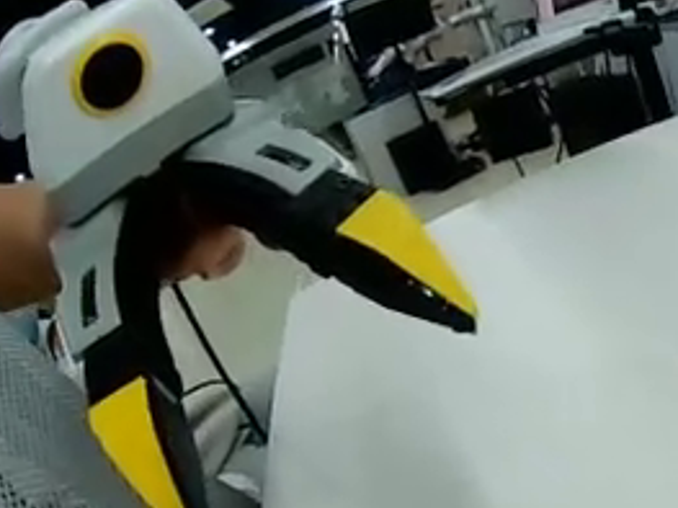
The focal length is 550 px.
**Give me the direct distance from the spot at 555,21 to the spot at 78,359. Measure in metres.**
~0.808m

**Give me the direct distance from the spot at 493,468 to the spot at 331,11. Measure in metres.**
~5.256m

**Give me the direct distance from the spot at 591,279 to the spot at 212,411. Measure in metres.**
~0.701m

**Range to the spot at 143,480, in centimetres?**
12.0cm.

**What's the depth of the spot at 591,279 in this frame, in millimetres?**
That's 266mm.

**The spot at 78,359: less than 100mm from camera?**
no

